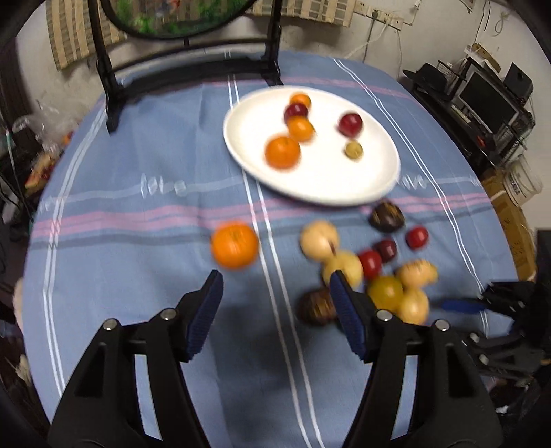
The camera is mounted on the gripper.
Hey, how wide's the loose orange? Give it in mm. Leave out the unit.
44
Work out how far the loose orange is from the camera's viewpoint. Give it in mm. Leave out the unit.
181
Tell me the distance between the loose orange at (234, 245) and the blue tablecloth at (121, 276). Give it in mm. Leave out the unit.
135
